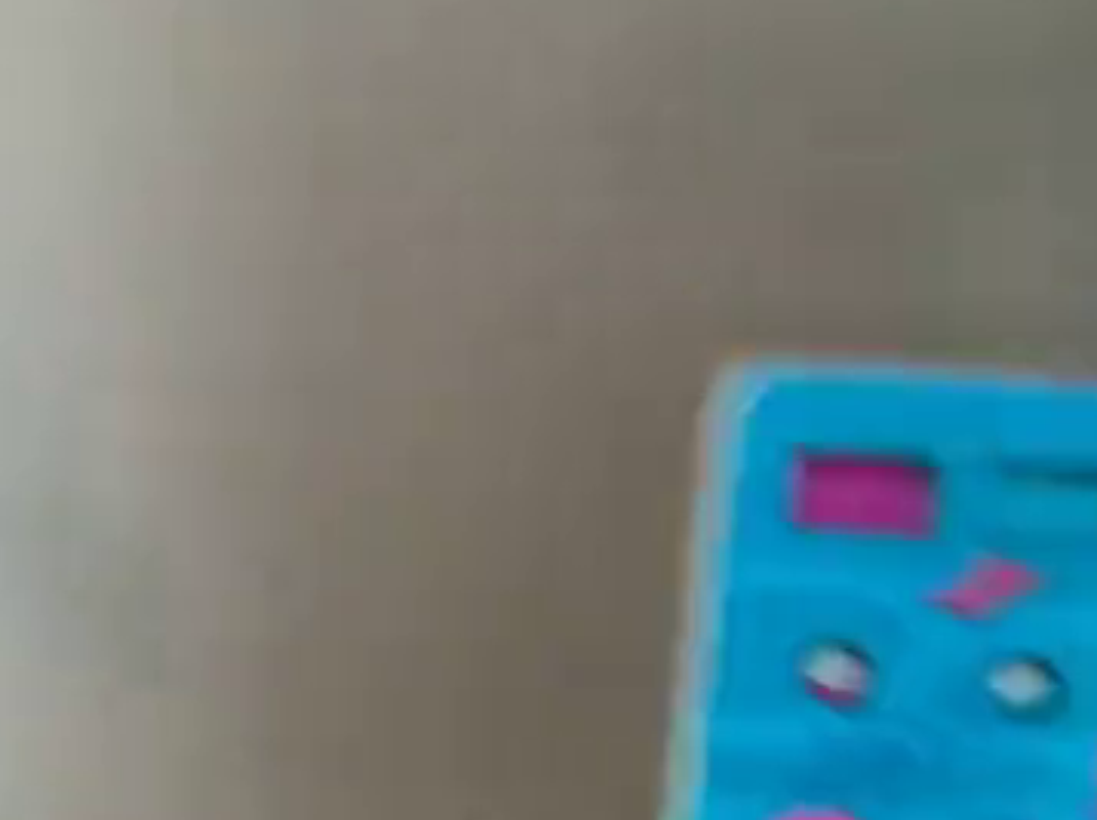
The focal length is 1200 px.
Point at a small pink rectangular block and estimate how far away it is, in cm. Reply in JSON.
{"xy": [846, 492], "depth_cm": 20.0}
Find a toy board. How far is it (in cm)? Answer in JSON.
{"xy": [1037, 729], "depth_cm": 20.5}
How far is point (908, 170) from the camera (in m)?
0.195
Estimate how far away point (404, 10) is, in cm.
19.7
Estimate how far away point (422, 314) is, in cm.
20.6
